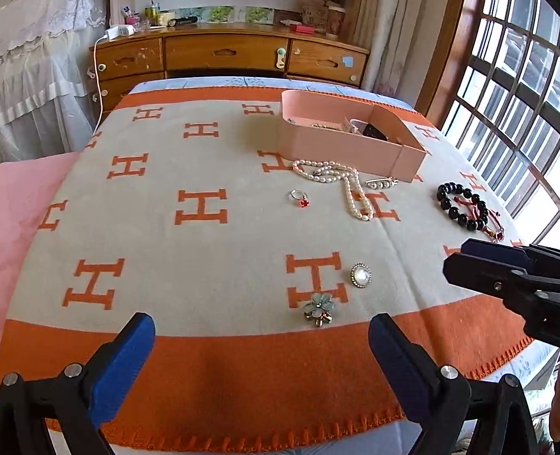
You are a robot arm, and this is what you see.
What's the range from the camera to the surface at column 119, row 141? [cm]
28.6 cm
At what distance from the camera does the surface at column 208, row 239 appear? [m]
0.202 m
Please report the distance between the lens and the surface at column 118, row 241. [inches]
7.4 in
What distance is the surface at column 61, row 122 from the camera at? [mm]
779 mm
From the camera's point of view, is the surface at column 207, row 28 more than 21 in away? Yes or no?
Yes
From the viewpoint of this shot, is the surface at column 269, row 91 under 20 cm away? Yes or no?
No
